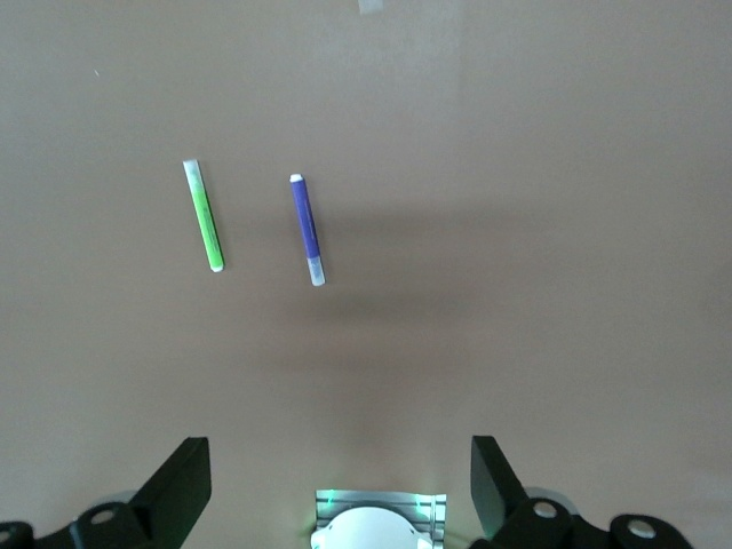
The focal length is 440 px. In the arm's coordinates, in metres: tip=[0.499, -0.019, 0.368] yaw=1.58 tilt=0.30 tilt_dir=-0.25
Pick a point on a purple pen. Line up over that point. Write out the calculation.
Purple pen: at (299, 182)
Spot straight below the gripper: (384, 214)
Offset right in the image ≈ -0.096 m
Offset up in the image ≈ 0.038 m
Image right, in the arm's axes = (cos(yaw), sin(yaw)) = (cos(1.58), sin(1.58)) = (-0.009, 1.000)
Image up, in the arm's axes = (-sin(yaw), cos(yaw)) = (-1.000, -0.009)
Move = offset right × image right + offset up × image up = -0.096 × (-0.009, 1.000) + 0.038 × (-1.000, -0.009) = (-0.037, -0.096) m
Target = tip + move = (0.499, -0.019) + (-0.037, -0.096) = (0.462, -0.115) m
Distance to move = √((-0.037)² + (-0.096)²) = 0.103 m
Lined up before the move (within 0.02 m)? 0.103 ≥ 0.02, so no
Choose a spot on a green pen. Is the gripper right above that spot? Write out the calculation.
Green pen: at (191, 166)
Spot straight below the gripper: (384, 214)
Offset right in the image ≈ -0.218 m
Offset up in the image ≈ 0.058 m
Image right, in the arm's axes = (cos(yaw), sin(yaw)) = (cos(1.58), sin(1.58)) = (-0.009, 1.000)
Image up, in the arm's axes = (-sin(yaw), cos(yaw)) = (-1.000, -0.009)
Move = offset right × image right + offset up × image up = -0.218 × (-0.009, 1.000) + 0.058 × (-1.000, -0.009) = (-0.056, -0.219) m
Target = tip + move = (0.499, -0.019) + (-0.056, -0.219) = (0.443, -0.238) m
Distance to move = √((-0.056)² + (-0.219)²) = 0.226 m
Lined up (within 0.02 m)? 0.226 ≥ 0.02, so no
